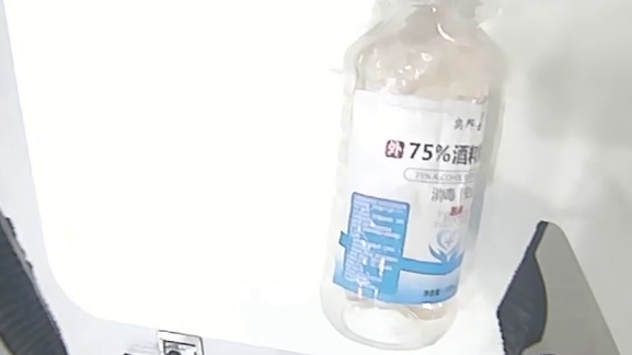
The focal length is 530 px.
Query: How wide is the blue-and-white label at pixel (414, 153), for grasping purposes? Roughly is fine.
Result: About 2 inches across.
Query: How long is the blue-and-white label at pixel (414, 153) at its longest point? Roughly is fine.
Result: Approximately 3 inches.
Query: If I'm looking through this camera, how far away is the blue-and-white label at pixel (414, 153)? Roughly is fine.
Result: It's about 8 inches away.
